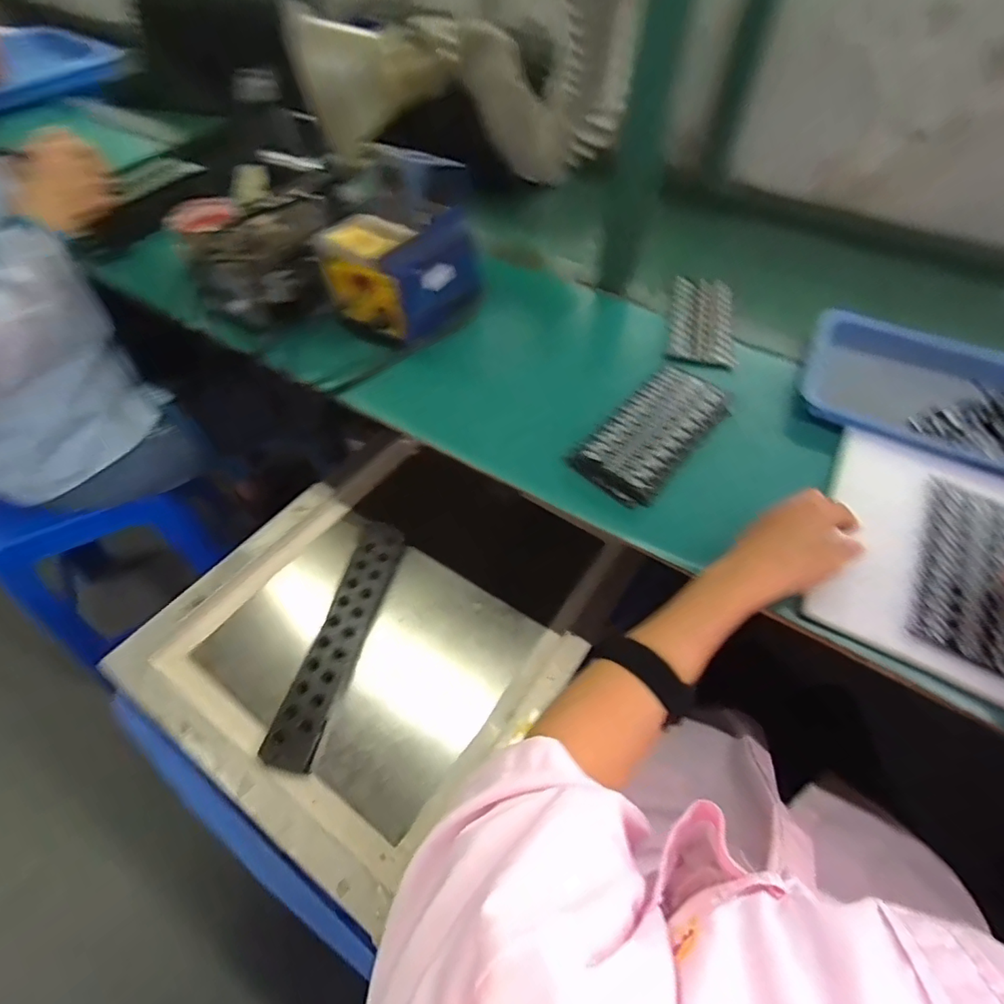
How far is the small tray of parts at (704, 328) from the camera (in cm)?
61.3
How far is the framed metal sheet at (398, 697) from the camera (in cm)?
57.5
